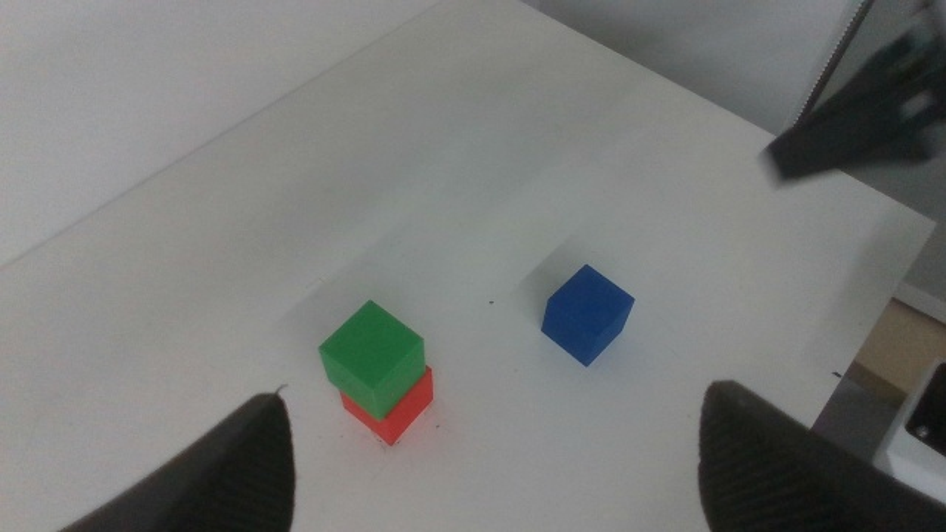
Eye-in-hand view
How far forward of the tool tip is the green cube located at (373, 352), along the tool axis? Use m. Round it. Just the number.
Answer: 0.29
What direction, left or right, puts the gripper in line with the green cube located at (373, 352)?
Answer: left
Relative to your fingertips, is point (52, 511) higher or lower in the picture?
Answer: lower
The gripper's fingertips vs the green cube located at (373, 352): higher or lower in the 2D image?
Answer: lower
